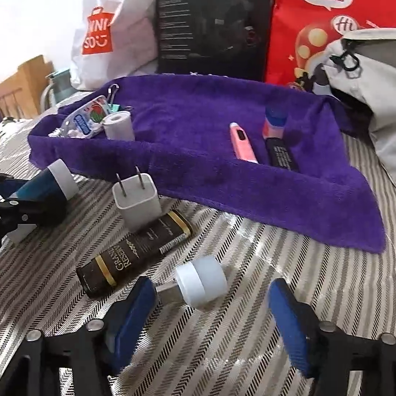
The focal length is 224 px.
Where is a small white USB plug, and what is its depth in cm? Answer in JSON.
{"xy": [198, 280], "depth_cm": 10.3}
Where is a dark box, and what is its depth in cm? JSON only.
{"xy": [134, 253], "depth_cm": 12.6}
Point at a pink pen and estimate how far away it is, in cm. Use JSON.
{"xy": [244, 144], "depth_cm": 18.1}
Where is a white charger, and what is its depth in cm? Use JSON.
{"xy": [136, 200], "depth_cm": 12.9}
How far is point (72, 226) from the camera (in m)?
0.150
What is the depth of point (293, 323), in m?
0.078
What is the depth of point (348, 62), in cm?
15.9
